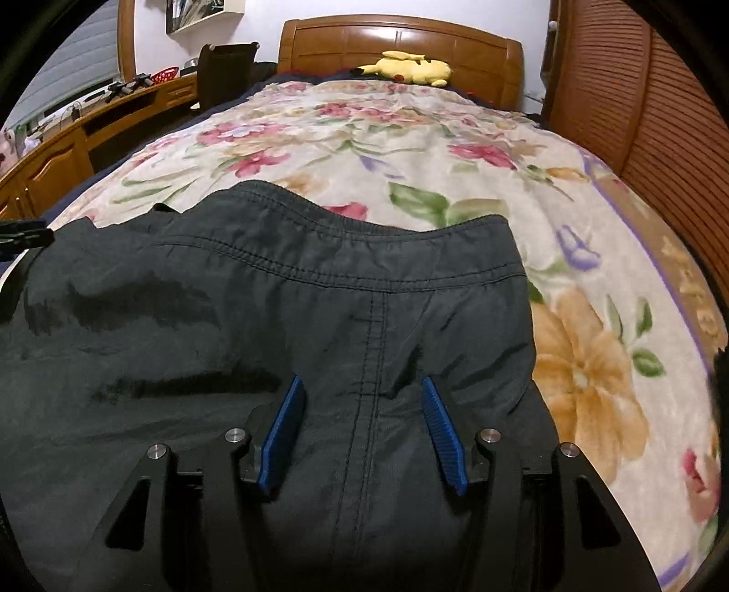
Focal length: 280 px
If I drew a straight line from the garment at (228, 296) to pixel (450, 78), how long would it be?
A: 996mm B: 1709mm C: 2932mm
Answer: B
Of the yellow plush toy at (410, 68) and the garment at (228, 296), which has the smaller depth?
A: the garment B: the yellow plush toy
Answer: A
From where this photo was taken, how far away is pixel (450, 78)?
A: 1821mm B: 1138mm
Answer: B
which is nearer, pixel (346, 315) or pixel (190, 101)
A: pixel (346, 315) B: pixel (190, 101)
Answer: A
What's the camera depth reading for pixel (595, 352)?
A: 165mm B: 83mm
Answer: A
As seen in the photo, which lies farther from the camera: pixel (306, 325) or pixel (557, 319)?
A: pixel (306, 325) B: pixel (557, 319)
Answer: B
